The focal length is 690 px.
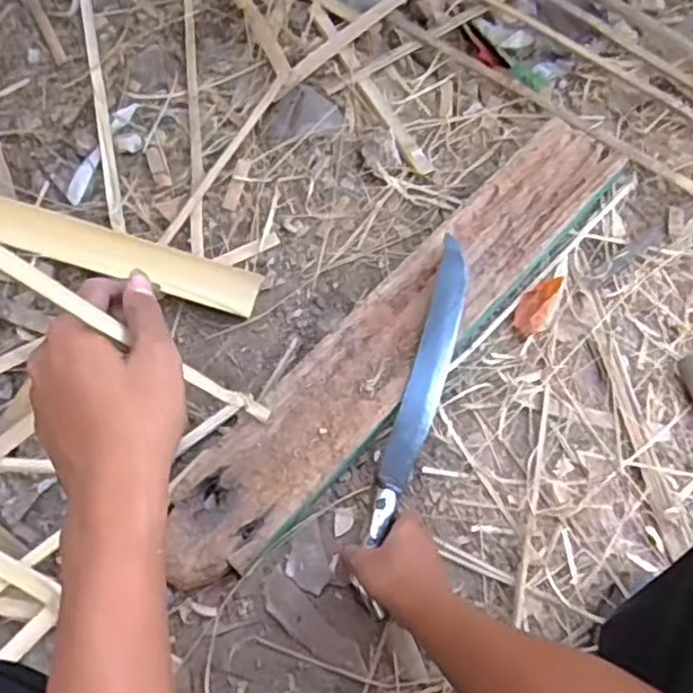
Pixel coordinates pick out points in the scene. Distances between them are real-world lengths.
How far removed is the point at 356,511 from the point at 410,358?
0.564ft

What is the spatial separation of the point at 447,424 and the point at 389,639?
226mm

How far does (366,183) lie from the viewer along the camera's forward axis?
88.6 centimetres

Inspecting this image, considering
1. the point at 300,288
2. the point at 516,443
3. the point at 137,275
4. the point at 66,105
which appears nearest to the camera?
the point at 137,275

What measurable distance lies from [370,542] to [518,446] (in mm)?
202

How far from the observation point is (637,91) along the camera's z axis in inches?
35.89

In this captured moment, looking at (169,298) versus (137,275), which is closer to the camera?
(137,275)

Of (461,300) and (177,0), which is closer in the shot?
(461,300)

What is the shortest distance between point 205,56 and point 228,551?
0.685 metres

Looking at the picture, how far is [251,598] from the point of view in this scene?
68.8 centimetres

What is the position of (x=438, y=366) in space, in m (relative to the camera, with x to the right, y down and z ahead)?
(0.098, 0.021, 0.735)

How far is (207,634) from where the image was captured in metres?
0.680

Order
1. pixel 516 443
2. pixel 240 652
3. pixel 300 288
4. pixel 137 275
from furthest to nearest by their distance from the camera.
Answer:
pixel 300 288 → pixel 516 443 → pixel 240 652 → pixel 137 275

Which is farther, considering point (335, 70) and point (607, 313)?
point (335, 70)

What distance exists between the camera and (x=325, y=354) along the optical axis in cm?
75.3

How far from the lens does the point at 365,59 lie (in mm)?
956

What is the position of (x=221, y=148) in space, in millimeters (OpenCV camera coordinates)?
(-161, -255, 892)

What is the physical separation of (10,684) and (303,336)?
52.5 cm

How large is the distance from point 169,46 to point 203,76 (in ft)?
0.255

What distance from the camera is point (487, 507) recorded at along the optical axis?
0.726 meters

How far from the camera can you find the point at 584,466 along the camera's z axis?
742 mm

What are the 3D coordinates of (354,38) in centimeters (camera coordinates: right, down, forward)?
(1.2, -42.7, 96.1)

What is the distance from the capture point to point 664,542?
0.698m
